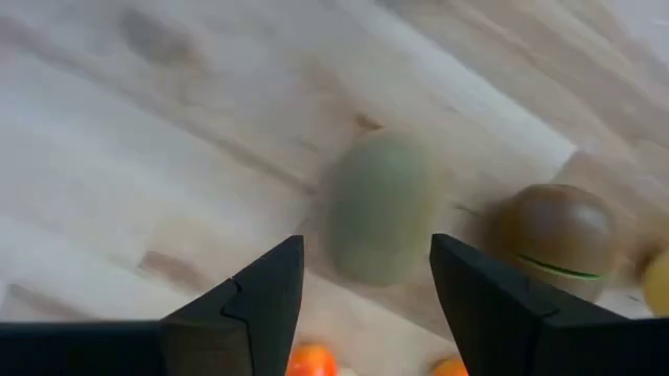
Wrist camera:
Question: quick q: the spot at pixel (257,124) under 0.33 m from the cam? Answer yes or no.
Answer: Yes

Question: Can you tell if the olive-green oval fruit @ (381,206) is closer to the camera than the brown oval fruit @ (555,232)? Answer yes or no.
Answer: No

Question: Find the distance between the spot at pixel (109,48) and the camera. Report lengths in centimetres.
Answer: It's 15.0 cm away.

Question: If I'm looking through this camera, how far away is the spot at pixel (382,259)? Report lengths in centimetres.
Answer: 18.8 cm from the camera.

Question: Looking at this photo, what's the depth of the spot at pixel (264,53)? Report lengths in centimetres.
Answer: That's 15.3 cm.

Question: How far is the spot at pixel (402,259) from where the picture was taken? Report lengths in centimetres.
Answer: About 18.9 cm.

